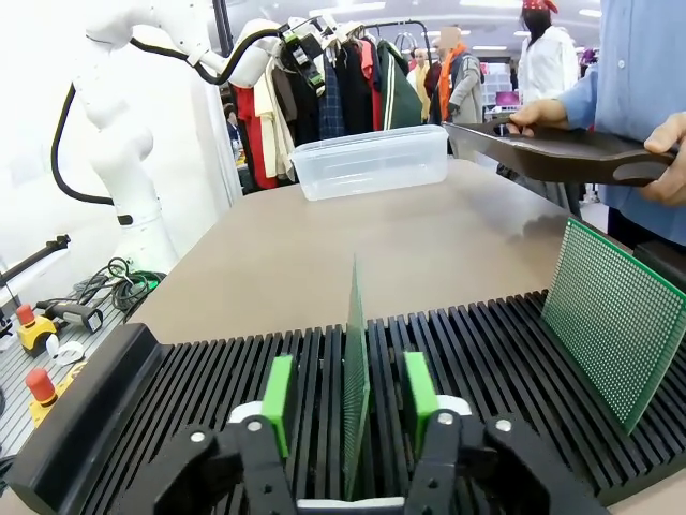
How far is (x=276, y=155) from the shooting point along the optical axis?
2.01m

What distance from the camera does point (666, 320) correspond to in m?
0.13

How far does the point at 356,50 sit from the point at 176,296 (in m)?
1.77

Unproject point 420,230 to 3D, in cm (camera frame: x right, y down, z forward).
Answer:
(10.5, -4.8, 52.0)

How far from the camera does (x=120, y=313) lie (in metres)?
0.73

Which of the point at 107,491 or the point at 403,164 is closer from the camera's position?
the point at 107,491

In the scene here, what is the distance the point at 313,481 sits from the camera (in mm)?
169

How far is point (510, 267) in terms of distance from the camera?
1.232 ft

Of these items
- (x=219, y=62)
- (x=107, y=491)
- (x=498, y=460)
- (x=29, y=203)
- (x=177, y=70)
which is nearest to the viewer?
(x=498, y=460)

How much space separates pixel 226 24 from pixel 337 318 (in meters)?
2.28

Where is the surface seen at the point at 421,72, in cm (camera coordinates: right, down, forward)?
(81.2, -199.7, 361.7)

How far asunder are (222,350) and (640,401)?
27.9 cm

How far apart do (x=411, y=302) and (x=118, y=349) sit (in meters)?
0.25

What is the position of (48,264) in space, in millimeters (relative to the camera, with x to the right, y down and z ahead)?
(-901, -3, 941)

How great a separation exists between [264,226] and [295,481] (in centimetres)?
53.6

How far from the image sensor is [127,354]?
0.25 metres

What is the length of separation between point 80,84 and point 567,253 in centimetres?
98.4

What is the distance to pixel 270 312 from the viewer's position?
14.55 inches

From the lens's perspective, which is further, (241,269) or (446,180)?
(446,180)

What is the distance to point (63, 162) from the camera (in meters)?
1.72

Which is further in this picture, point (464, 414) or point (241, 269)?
point (241, 269)

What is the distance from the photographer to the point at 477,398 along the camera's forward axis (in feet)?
0.65

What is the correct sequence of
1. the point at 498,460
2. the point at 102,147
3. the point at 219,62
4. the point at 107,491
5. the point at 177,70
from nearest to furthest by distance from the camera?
the point at 498,460
the point at 107,491
the point at 102,147
the point at 219,62
the point at 177,70
